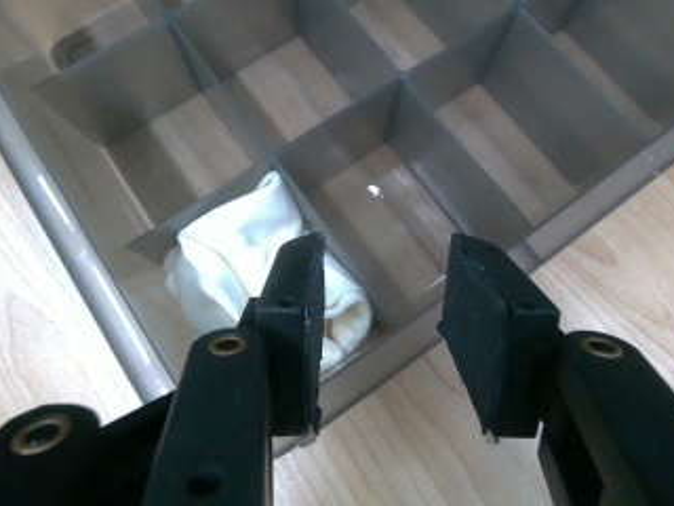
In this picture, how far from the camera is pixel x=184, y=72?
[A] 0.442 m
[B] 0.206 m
B
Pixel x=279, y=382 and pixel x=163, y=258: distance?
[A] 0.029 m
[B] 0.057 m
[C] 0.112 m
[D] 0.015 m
C
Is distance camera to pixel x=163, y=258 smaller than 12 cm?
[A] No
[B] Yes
A
